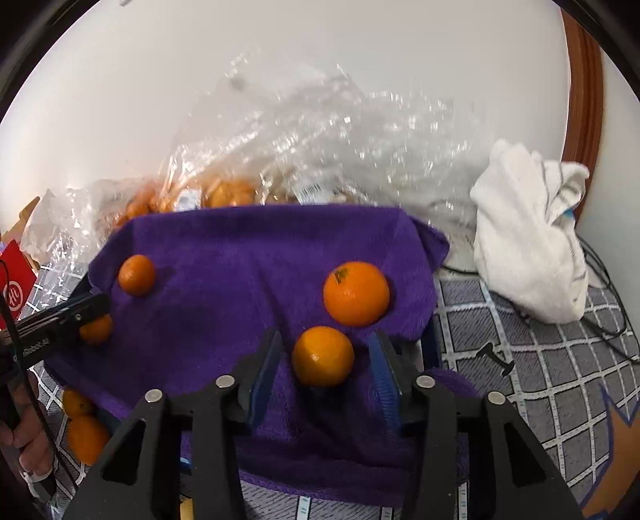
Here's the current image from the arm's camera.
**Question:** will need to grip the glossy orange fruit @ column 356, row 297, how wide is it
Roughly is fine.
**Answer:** 4 centimeters.

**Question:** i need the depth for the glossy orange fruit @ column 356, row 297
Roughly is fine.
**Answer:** 14 centimeters.

